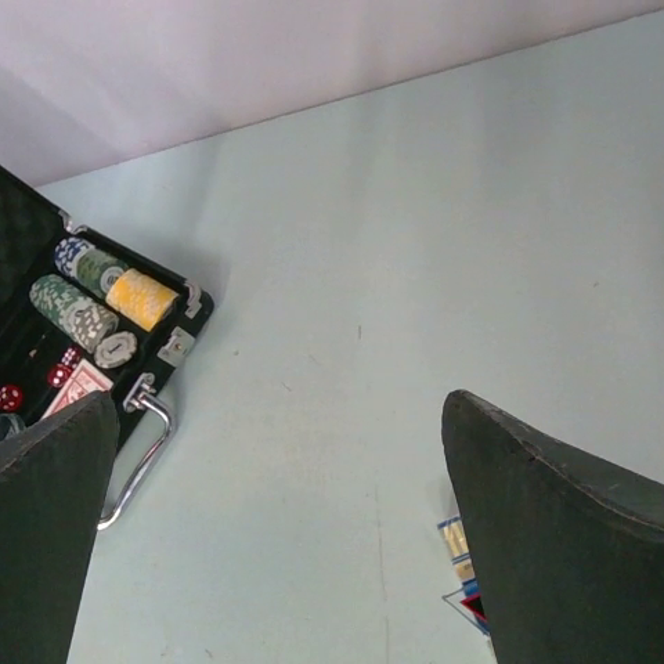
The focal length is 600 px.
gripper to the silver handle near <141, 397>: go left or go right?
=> left
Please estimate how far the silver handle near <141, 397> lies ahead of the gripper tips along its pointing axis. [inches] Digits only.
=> 7.0
